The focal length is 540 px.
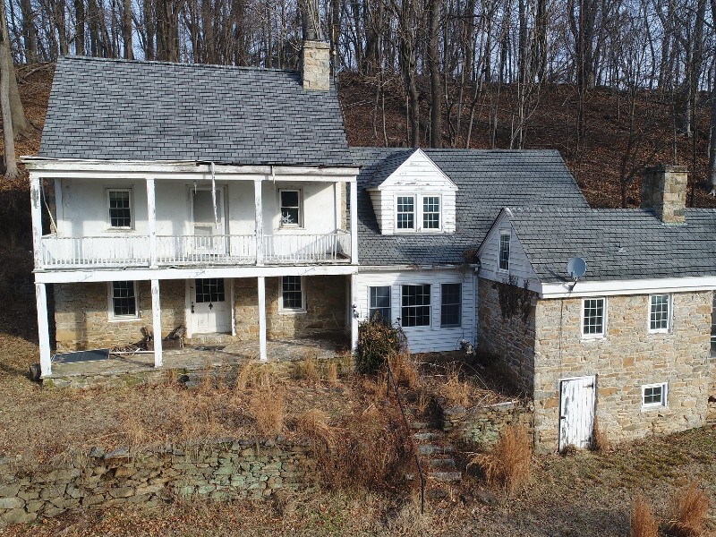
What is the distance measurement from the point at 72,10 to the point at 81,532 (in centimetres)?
3591

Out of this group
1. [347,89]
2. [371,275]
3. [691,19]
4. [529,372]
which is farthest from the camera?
[347,89]

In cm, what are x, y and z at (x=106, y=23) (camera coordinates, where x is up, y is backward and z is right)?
(1634, -3612, -1682)

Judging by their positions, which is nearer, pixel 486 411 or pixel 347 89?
pixel 486 411

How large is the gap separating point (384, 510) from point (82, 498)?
5.70 m

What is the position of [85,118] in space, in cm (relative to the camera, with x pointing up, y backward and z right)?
(404, -1459, -735)

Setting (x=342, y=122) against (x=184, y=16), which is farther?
(x=184, y=16)

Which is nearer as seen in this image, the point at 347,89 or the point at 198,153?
the point at 198,153

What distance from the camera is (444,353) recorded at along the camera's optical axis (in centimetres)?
1630

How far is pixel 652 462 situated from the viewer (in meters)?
12.7

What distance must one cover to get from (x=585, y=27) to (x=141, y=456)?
121ft

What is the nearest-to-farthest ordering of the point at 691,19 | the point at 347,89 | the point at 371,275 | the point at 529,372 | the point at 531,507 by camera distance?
the point at 531,507 → the point at 529,372 → the point at 371,275 → the point at 691,19 → the point at 347,89

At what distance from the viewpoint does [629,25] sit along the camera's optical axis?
33.5 m

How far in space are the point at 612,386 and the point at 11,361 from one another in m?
16.3

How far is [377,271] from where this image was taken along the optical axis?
51.8 feet

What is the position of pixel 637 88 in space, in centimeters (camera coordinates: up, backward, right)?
(1046, -3138, 1622)

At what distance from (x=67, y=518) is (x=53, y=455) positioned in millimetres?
1186

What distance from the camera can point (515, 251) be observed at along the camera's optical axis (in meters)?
13.9

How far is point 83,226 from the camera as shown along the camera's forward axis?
601 inches

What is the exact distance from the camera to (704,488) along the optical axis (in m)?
11.6

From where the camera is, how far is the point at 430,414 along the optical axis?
12914 mm

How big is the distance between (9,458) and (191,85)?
36.6ft

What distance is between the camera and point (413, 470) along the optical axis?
437 inches
